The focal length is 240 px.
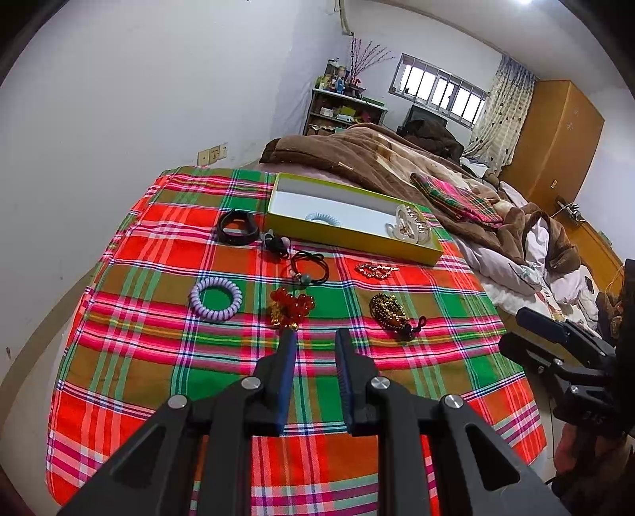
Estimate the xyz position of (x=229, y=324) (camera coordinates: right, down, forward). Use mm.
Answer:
(-78, 48, 217)

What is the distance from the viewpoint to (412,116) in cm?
200.5

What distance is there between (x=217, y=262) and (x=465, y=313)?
34.4 cm

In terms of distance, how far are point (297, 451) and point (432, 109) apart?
293.8 centimetres

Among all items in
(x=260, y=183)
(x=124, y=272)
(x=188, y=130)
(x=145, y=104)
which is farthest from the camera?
(x=188, y=130)

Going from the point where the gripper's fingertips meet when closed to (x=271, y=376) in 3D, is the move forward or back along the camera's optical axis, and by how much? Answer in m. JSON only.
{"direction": "back", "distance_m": 0.046}

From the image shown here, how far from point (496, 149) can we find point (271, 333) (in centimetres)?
294.2

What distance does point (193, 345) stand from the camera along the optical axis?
0.191 m

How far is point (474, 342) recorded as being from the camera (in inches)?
10.51

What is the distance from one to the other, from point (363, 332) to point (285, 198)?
270 millimetres

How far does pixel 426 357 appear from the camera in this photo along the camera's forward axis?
23.7 cm

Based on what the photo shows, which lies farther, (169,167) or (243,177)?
(169,167)

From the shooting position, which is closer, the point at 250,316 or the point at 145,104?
the point at 250,316

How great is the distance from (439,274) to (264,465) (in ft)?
1.140

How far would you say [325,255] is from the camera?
321 mm

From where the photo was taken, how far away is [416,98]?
6.454 ft

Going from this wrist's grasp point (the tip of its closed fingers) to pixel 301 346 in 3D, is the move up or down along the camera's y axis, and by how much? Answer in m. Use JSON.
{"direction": "down", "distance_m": 0.033}

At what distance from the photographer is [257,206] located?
0.374 m

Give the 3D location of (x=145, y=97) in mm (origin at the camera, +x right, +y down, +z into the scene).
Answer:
(-607, -635, 546)

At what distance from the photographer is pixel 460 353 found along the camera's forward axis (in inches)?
9.82

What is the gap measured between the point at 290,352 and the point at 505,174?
2941 millimetres

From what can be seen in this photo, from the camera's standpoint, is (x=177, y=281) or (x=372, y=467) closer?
(x=372, y=467)

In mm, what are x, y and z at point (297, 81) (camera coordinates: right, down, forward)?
(-126, -1556, 1528)

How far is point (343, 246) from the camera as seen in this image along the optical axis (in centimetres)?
33.9

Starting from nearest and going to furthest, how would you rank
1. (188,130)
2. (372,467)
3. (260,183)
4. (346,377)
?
(346,377), (372,467), (260,183), (188,130)

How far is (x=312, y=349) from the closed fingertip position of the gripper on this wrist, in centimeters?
9.6

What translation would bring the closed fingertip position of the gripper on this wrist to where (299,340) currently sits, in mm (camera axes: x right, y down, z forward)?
(-12, 28, 93)
